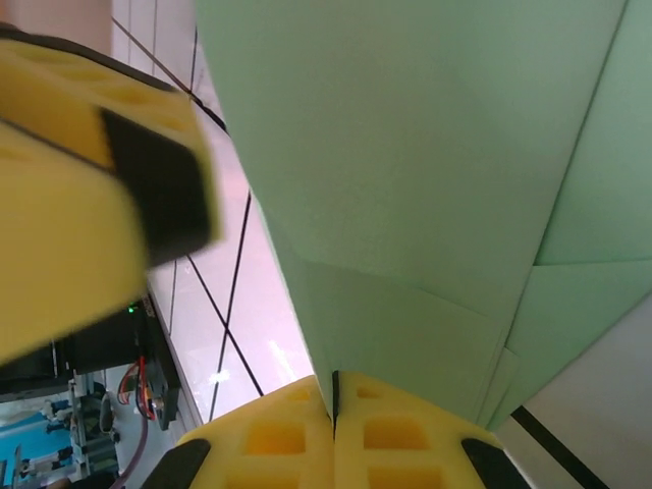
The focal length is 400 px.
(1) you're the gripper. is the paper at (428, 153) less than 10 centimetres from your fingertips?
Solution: yes
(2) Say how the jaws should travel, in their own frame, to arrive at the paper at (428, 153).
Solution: right by 2.0 centimetres, up by 5.2 centimetres, forward by 2.0 centimetres
